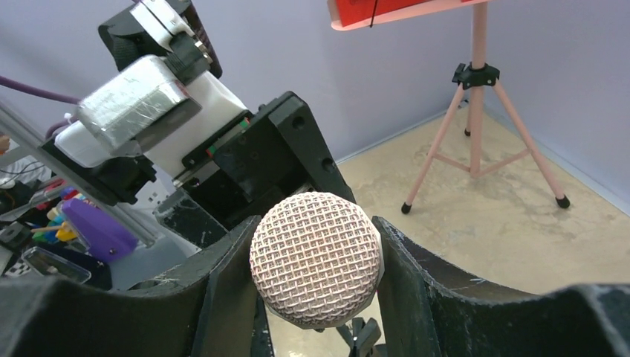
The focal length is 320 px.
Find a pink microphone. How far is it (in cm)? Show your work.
Location: (316, 252)
Edge pixels: (316, 193), (316, 328)
Size in the image = 328 - 193 = 135 px
Actual size: about 4.6 cm
Depth = focal length * actual size / size in the image = 320 * 4.6 / 135 = 10.9 cm
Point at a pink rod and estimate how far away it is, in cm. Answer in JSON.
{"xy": [499, 91], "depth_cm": 52.9}
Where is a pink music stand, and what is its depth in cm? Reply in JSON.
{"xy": [475, 76], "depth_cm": 52.4}
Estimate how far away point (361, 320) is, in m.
0.390
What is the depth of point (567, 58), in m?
0.602
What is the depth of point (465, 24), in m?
0.819
